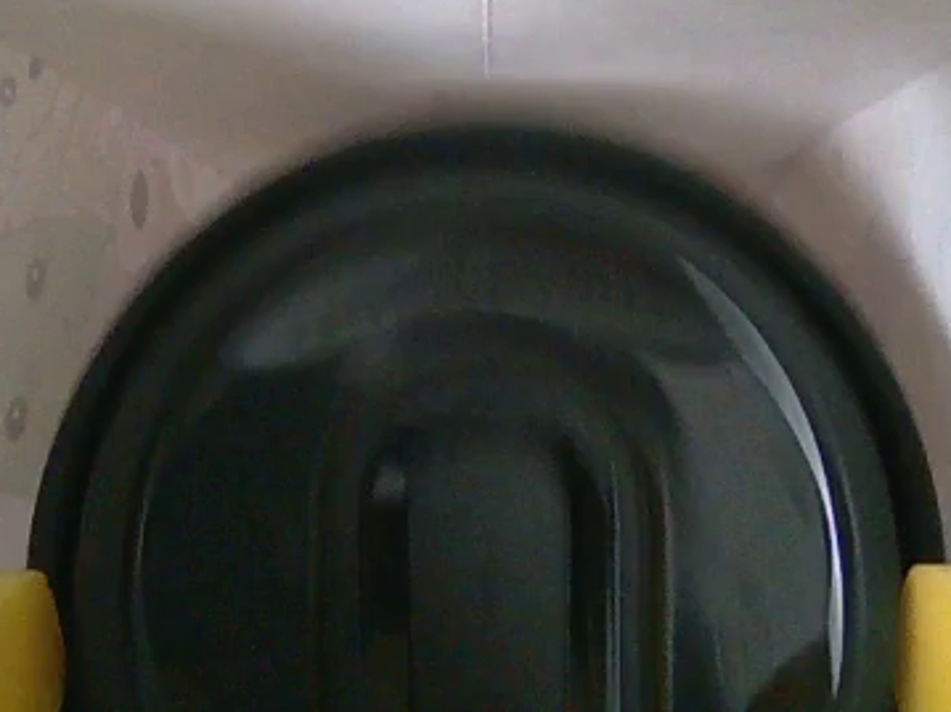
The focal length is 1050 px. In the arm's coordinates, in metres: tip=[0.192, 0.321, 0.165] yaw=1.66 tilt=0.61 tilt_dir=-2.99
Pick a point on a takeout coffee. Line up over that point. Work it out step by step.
Takeout coffee: pixel (472, 483)
Going straight down, the gripper lands at: (479, 617)
Gap right in the picture ≈ -0.001 m
Gap up in the picture ≈ 0.012 m
Picture right, in the arm's axes = (cos(yaw), sin(yaw)) = (cos(1.66), sin(1.66)) = (-0.089, 0.996)
Picture up, in the arm's axes = (-sin(yaw), cos(yaw)) = (-0.996, -0.089)
Move = gap right · picture right + gap up · picture up = -0.001 · (-0.089, 0.996) + 0.012 · (-0.996, -0.089) = (-0.012, -0.002) m
New position = tip + move = (0.192, 0.321) + (-0.012, -0.002) = (0.180, 0.319) m
Distance to move = √((-0.012)² + (-0.002)²) = 0.012 m
Already lined up (within 0.02 m)? 0.012 < 0.02, so yes
